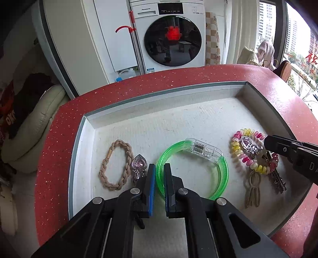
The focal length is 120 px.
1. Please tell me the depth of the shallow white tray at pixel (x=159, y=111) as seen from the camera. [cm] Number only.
18.7
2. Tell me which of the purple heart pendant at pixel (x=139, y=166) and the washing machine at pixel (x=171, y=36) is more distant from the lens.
washing machine
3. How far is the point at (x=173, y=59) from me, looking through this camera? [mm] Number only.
932
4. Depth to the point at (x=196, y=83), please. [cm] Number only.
23.6
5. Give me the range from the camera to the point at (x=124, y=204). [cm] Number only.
6.5
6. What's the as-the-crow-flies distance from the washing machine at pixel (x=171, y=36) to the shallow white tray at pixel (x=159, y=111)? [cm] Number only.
95.9
